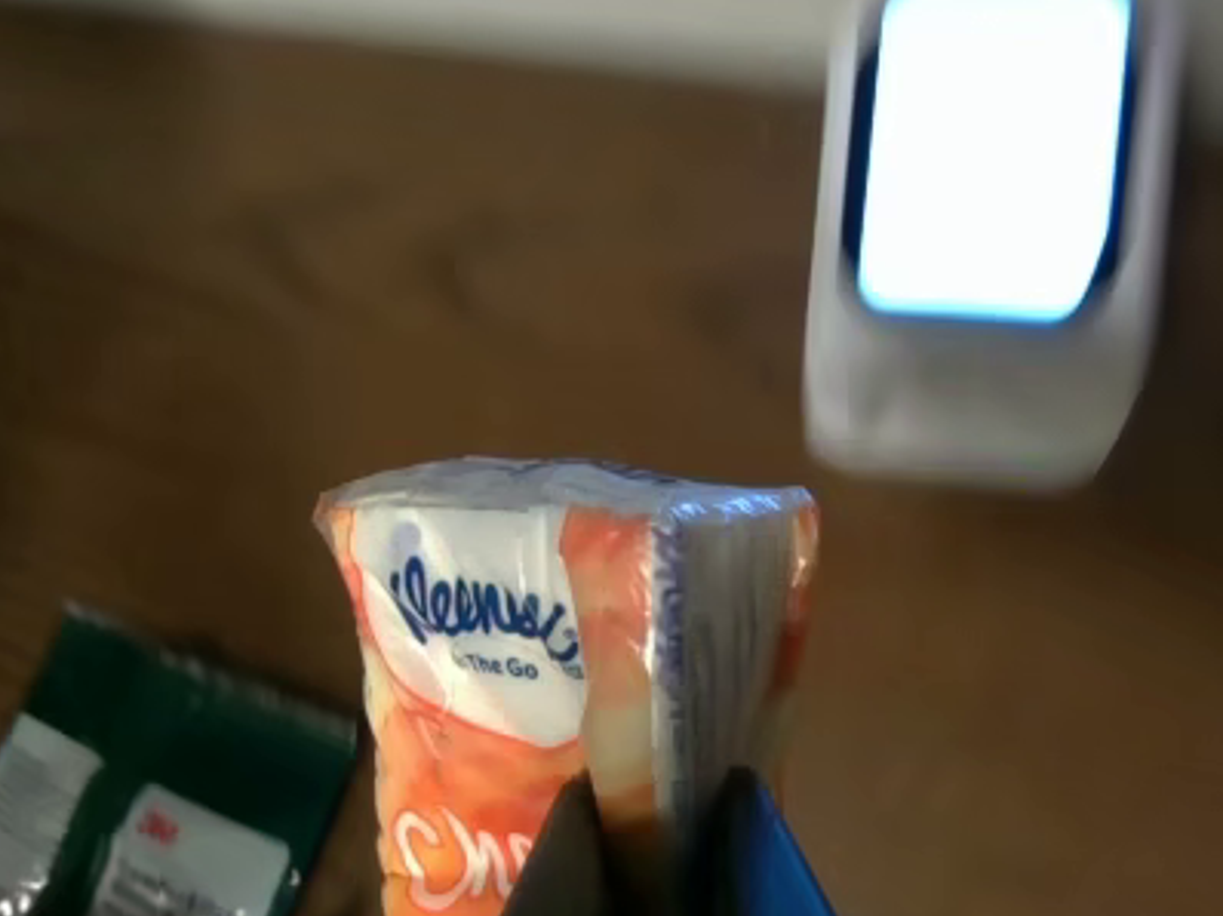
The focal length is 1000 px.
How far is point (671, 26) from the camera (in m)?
0.372
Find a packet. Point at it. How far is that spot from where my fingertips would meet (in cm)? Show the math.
Where the fingertips would meet: at (640, 863), depth: about 9.5 cm
Packet: at (579, 591), depth: about 8.7 cm
Ahead = object depth - fingertip depth = 8.7 - 9.5 = -0.8 cm
Right of the fingertips: about -0.5 cm
Down from the fingertips: about -2.7 cm
Straight-line distance = sqrt(ahead^2 + right^2 + down^2) = sqrt((-0.8)^2 + (-0.5)^2 + (-2.7)^2) = 2.9 cm
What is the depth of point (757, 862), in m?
0.074
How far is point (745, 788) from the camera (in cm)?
8.5
